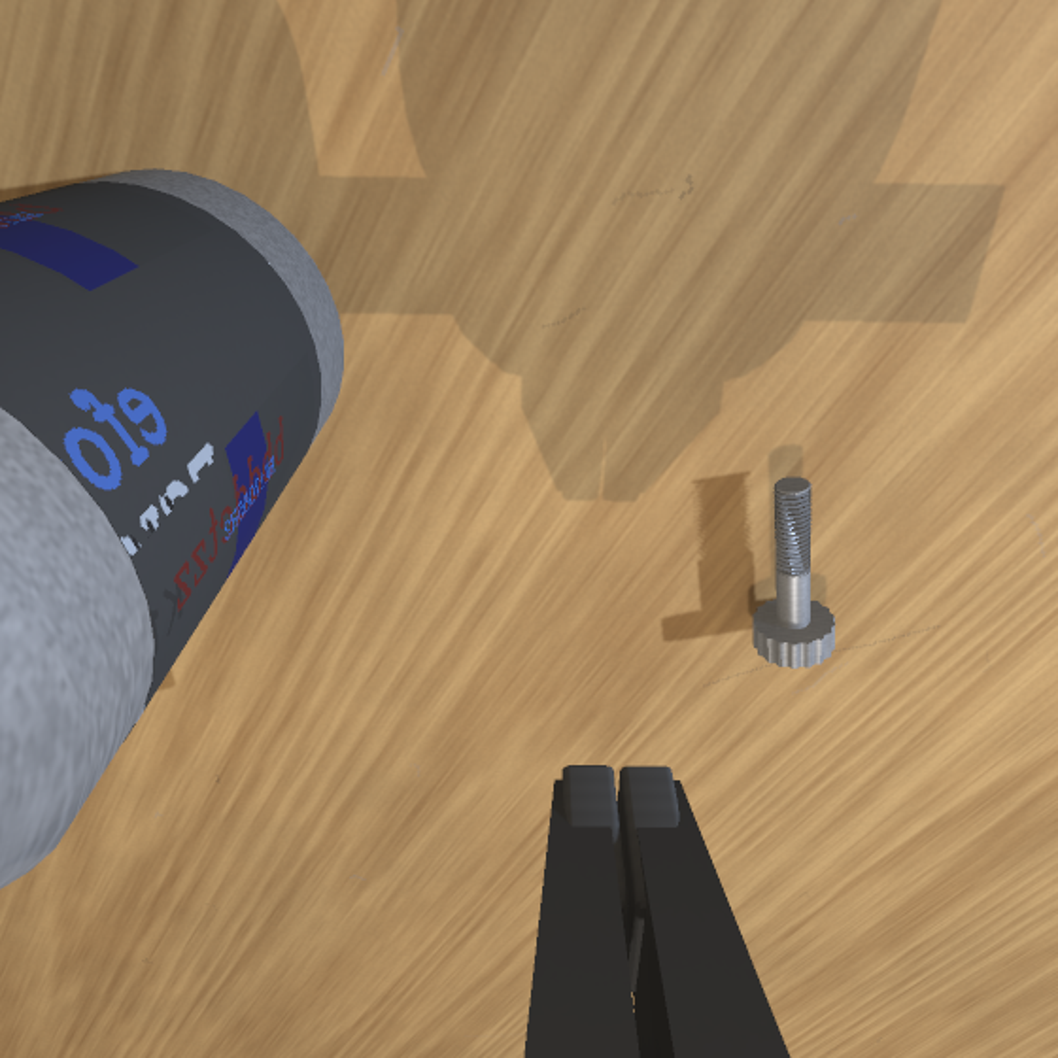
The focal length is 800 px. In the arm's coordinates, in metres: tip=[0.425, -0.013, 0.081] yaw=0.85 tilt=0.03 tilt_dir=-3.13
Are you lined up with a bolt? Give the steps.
Bolt: pixel (794, 616)
Going straight down, the gripper lands at: (594, 564)
Error right in the image ≈ 0.036 m
Error up in the image ≈ -0.004 m
Image right, in the arm's axes = (cos(yaw), sin(yaw)) = (cos(0.85), sin(0.85)) = (0.660, 0.751)
Image up, in the arm's axes = (-sin(yaw), cos(yaw)) = (-0.751, 0.660)
Move = error right × image right + error up × image up = 0.036 × (0.660, 0.751) + (-0.004) × (-0.751, 0.660) = (0.027, 0.024) m
Goal = tip + move = (0.425, -0.013) + (0.027, 0.024) = (0.452, 0.011) m
Distance to move = √(0.027² + 0.024²) = 0.036 m
Lined up (within 0.02 m)? 0.036 ≥ 0.02, so no
